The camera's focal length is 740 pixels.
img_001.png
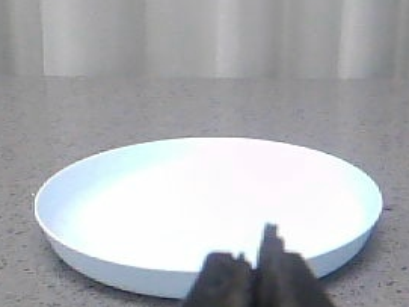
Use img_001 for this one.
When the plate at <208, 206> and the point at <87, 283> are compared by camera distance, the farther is the plate at <208, 206>.
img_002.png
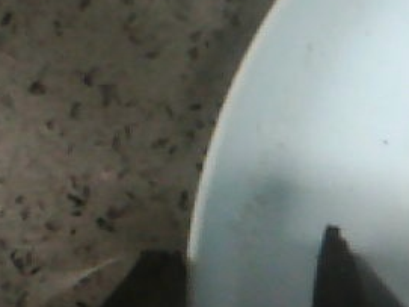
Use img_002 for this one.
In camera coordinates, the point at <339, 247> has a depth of 5 in.
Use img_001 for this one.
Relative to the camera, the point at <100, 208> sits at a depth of 17 in.
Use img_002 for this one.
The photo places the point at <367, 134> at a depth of 5 in.
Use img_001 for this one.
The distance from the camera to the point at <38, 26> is 30 in.
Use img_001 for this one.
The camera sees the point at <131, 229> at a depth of 16 in.
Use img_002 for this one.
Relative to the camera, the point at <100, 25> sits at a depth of 5 in.
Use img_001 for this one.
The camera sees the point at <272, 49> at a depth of 29 in.
